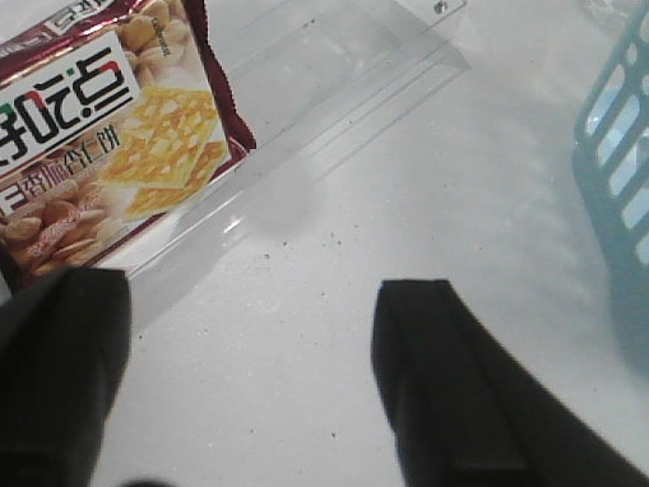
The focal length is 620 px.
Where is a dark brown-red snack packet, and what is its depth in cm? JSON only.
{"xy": [63, 139], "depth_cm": 26.9}
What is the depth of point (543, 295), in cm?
33.2
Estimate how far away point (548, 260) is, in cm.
34.3
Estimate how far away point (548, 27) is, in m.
0.434
